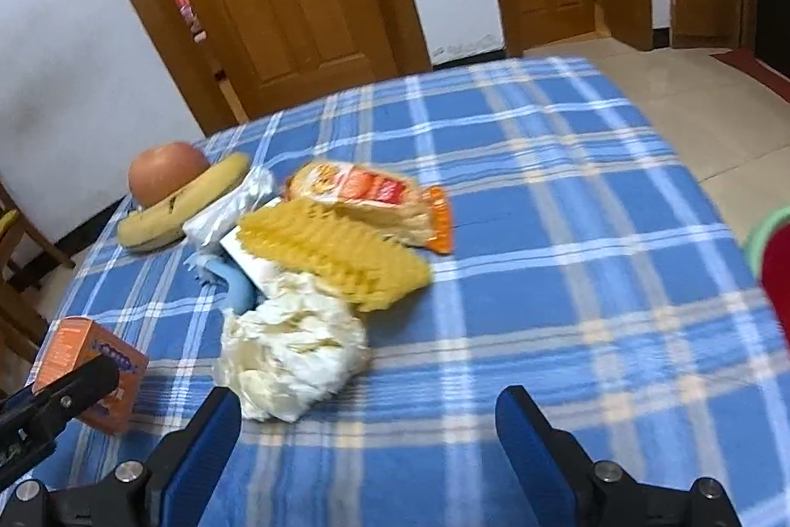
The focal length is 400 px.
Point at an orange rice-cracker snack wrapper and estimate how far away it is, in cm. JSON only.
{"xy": [409, 213], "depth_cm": 21.1}
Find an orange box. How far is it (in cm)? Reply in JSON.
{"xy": [76, 341], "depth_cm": 15.8}
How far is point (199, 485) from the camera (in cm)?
8.1
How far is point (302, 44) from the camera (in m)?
1.542
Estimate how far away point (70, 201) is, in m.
1.472
